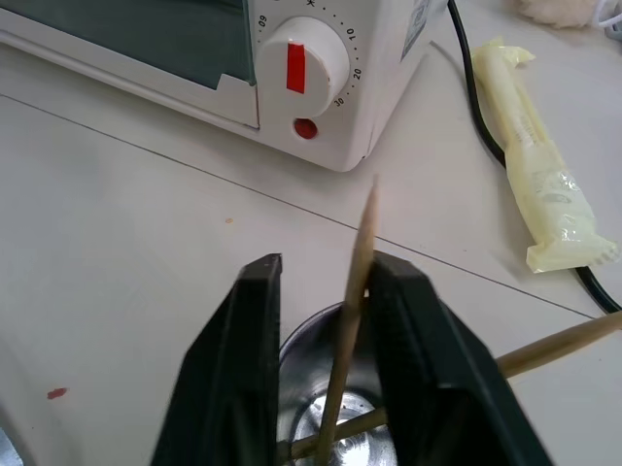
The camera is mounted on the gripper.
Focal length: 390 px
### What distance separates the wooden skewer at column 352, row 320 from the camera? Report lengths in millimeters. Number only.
93

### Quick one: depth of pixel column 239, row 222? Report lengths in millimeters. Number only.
231

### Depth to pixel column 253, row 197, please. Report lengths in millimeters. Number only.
241

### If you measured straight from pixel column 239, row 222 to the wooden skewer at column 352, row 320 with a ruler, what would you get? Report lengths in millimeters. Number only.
149

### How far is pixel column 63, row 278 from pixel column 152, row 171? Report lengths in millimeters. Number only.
85

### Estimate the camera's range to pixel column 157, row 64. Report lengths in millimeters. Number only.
220

